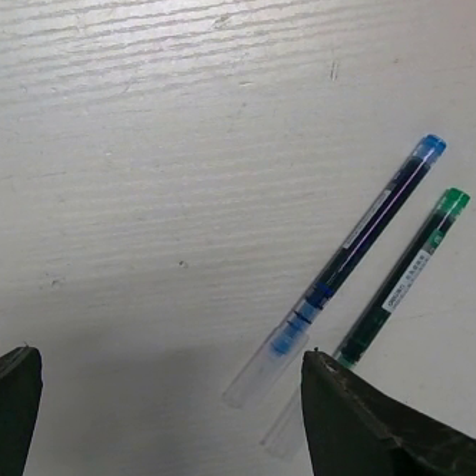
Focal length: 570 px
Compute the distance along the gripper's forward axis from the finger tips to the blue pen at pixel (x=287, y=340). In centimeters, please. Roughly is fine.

6 cm

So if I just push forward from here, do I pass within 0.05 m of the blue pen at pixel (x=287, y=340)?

no

